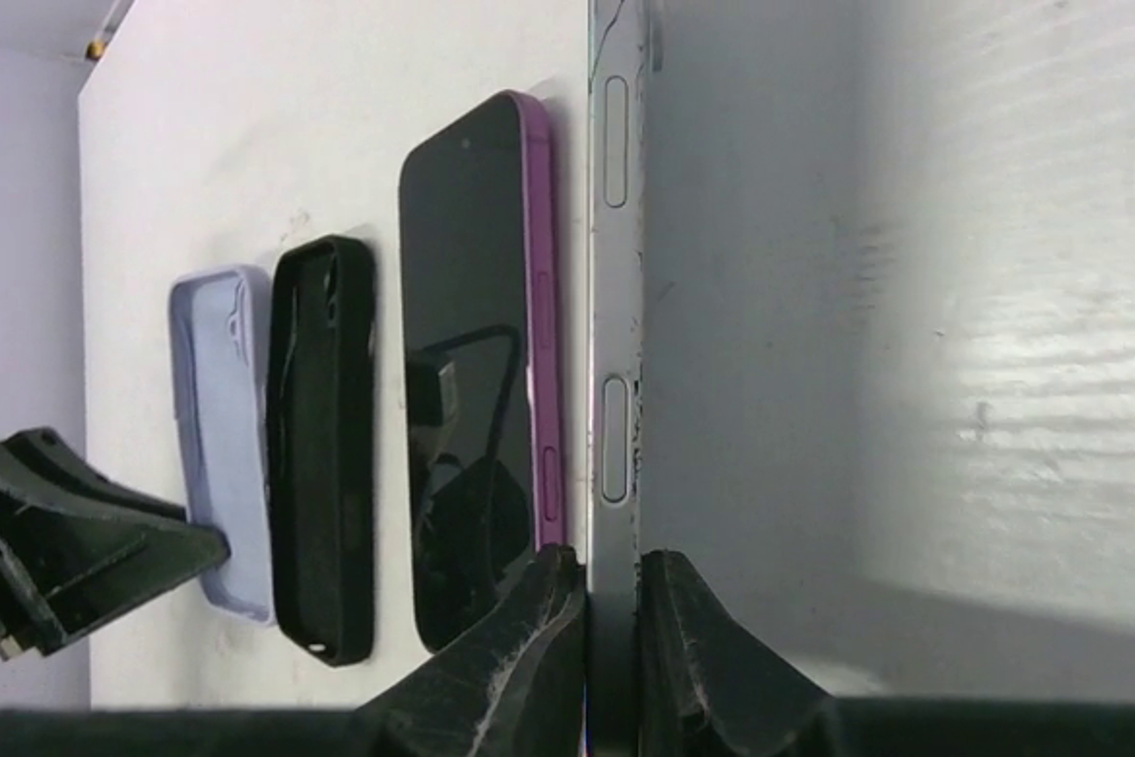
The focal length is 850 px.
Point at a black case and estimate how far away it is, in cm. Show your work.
Position in the image: (323, 383)
Opposite edges: (319, 656), (321, 239)
Apparent span = √((321 - 319)² + (656 - 239)²) = 417 px
Actual span ≈ 15.7 cm
Distance from the camera = focal length × actual span / apparent span = 850 × 15.7 / 417 = 32.0 cm
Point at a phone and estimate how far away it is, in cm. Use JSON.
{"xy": [478, 175], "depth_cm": 21.4}
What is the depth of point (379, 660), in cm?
29.1
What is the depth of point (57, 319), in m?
0.813
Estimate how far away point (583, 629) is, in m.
0.116
